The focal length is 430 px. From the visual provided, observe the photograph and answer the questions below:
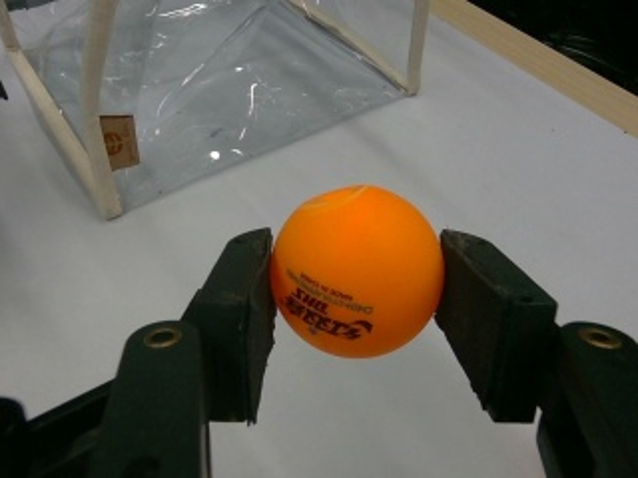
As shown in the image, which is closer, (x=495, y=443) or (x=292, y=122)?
(x=495, y=443)

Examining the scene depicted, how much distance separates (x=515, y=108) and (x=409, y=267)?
324mm

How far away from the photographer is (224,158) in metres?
0.290

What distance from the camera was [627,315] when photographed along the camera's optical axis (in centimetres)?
23.7

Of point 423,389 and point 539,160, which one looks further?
point 539,160

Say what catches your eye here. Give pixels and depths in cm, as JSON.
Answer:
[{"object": "ball", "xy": [357, 269], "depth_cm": 7.3}]

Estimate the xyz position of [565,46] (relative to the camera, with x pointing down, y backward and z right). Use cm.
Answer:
(-71.1, -158.5, 90.9)

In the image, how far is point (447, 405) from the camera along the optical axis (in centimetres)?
20.3

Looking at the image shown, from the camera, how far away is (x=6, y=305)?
21.8 centimetres

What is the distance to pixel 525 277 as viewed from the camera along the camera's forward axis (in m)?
0.074

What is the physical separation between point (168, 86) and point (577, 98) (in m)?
0.358

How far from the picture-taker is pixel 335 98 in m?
0.338

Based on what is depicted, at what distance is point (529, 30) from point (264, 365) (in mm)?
1844

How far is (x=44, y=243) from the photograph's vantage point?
0.792ft

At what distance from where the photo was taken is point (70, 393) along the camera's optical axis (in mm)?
195

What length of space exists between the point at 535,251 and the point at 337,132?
0.154 meters

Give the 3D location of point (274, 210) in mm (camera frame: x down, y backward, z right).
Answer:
(-18, -267, -28)

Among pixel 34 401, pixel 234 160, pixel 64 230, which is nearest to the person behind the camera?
pixel 34 401
